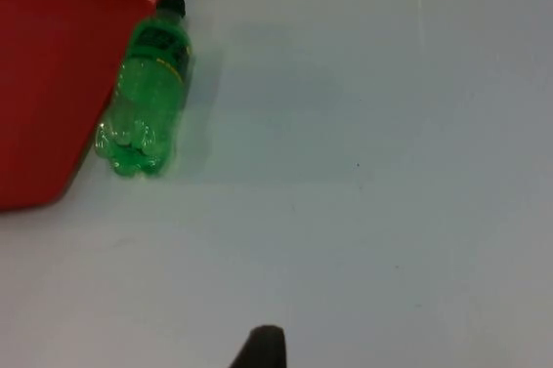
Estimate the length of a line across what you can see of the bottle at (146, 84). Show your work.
True span ≈ 6.4 cm
Edge pixels: (119, 77), (186, 94)
Span in the image = √((186 − 119)² + (94 − 77)²) = 69 px
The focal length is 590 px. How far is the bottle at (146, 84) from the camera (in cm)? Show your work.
Depth = focal length × true span / span in the image = 590 × 6.4 / 69 = 54.7 cm
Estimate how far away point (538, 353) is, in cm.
41.3
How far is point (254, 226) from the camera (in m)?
0.493
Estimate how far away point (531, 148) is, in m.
0.542
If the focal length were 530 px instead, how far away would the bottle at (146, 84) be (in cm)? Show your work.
Depth = focal length × true span / span in the image = 530 × 6.4 / 69 = 49.2 cm
